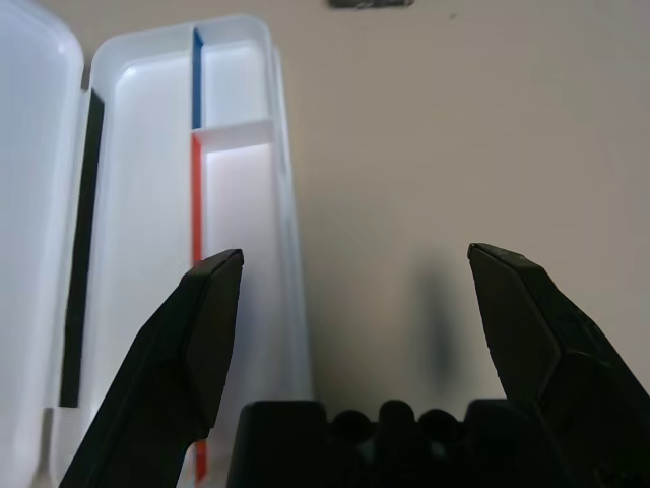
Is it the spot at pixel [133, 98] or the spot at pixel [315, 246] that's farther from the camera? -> The spot at pixel [133, 98] is deeper.
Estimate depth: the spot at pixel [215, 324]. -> Somewhere near 3.8 inches.
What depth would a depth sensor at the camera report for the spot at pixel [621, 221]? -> The depth is 6.1 inches.
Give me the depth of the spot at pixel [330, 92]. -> The depth is 7.2 inches.
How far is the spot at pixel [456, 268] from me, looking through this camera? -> Estimated at 5.9 inches.
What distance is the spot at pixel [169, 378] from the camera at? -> Around 3.0 inches.
